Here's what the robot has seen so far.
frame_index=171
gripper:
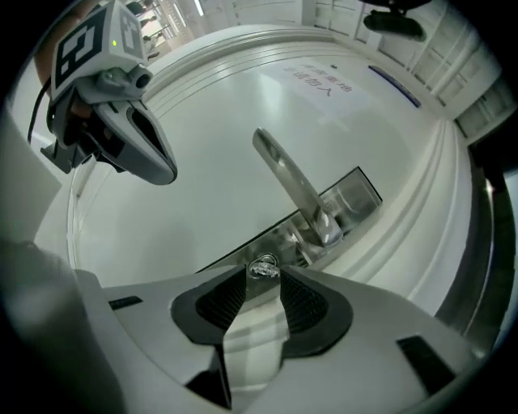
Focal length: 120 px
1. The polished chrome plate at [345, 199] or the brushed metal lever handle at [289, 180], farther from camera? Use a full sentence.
Between the polished chrome plate at [345, 199] and the brushed metal lever handle at [289, 180], the object deeper in the scene is the polished chrome plate.
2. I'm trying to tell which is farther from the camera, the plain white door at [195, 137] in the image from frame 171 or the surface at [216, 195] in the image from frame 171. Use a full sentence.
When the plain white door at [195, 137] in the image from frame 171 and the surface at [216, 195] in the image from frame 171 are compared by camera distance, the farther is the plain white door at [195, 137] in the image from frame 171.
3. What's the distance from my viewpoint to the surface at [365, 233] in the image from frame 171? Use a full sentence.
Looking through the camera, the surface at [365, 233] in the image from frame 171 is about 14.2 cm away.
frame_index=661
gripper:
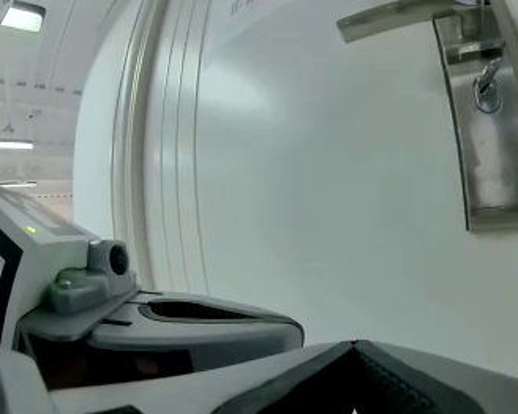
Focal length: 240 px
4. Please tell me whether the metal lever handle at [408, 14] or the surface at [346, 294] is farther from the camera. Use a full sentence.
Of the pair the metal lever handle at [408, 14] and the surface at [346, 294], the one farther out is the surface at [346, 294].
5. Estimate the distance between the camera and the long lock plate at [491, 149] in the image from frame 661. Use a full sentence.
The camera sees the long lock plate at [491, 149] in the image from frame 661 at a depth of 14.1 cm.
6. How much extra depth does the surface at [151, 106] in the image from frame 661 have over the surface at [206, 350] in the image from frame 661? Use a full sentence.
The additional distance from the camera to the surface at [151, 106] in the image from frame 661, beyond the surface at [206, 350] in the image from frame 661, is 60.2 cm.
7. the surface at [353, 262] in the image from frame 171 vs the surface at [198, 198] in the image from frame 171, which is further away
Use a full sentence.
Between the surface at [198, 198] in the image from frame 171 and the surface at [353, 262] in the image from frame 171, the one that lies farther from the camera is the surface at [198, 198] in the image from frame 171.
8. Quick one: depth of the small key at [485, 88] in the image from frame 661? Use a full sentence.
Measured from the camera, the small key at [485, 88] in the image from frame 661 is 14.1 cm away.
